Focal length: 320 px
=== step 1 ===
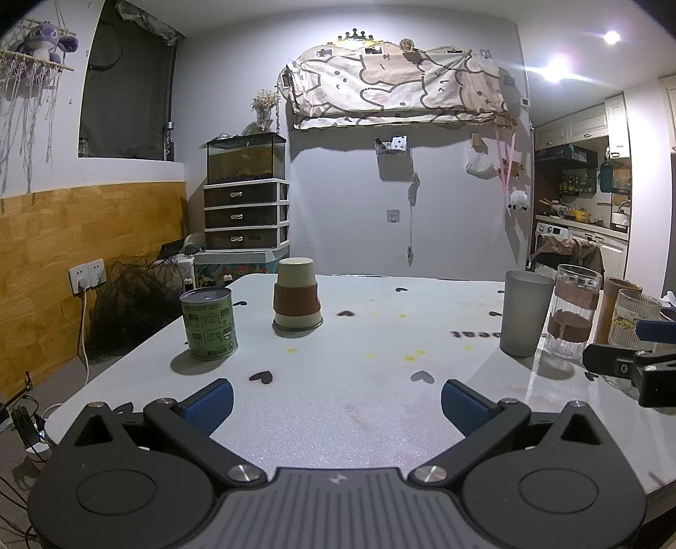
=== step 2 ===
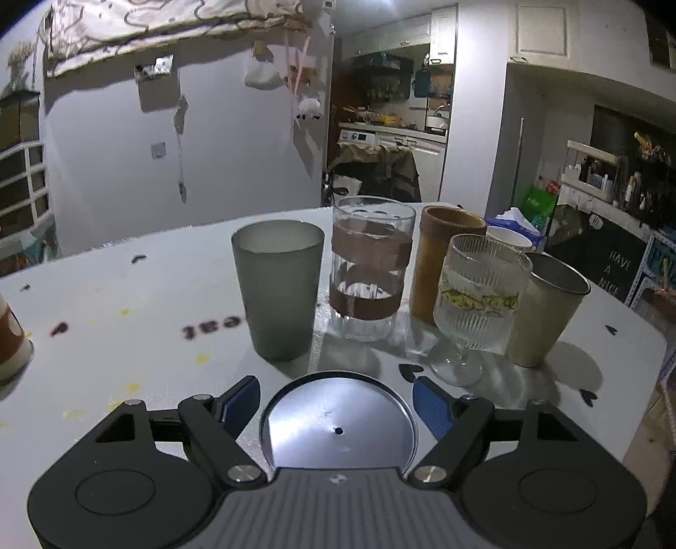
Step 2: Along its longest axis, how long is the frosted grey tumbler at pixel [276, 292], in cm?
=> 12.5
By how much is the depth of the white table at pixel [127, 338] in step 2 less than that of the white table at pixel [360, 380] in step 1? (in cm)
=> 7.2
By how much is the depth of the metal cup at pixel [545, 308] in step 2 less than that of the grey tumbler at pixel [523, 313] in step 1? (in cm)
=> 12.8
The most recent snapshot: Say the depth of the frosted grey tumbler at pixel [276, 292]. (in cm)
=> 24.0
